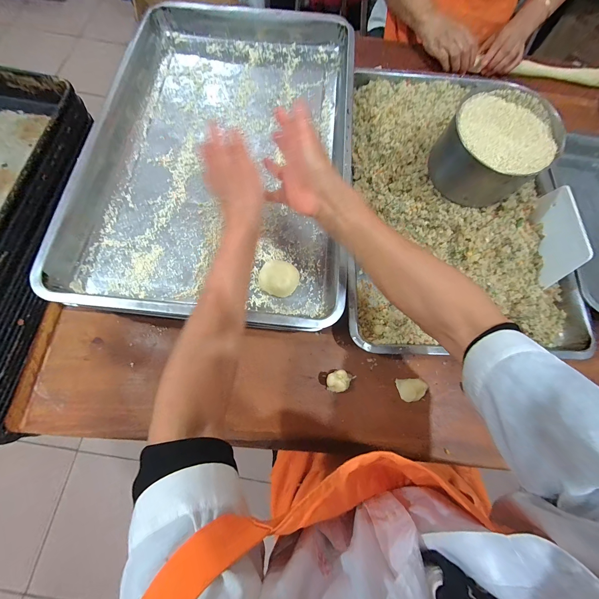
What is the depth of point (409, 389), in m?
0.39
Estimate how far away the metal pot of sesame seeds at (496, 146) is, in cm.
37.2
